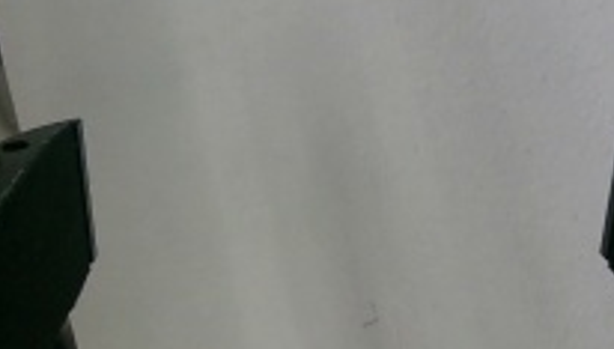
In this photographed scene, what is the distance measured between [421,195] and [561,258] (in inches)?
2.03

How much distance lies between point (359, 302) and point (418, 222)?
3.5 cm

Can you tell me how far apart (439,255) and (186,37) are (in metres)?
0.118

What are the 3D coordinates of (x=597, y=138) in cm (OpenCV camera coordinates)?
(10.1, -1.3, 22.9)

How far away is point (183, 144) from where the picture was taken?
0.759 feet

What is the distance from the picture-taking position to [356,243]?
230 millimetres

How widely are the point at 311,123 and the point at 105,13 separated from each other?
0.086m

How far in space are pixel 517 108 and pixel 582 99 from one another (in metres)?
0.023

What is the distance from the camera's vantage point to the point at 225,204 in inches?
9.09

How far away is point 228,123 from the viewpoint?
0.758ft

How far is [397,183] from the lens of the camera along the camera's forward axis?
0.230 m

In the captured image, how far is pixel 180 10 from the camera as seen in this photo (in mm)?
232

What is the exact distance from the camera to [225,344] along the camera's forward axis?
23.1cm

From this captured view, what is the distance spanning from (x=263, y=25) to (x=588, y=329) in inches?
6.03

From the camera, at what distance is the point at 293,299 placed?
0.755 feet

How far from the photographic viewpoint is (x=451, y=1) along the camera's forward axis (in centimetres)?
23.0

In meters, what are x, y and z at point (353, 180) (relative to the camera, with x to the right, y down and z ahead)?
(0.016, 0.002, 0.230)

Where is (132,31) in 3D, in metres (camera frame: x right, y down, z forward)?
(-0.064, -0.053, 0.232)
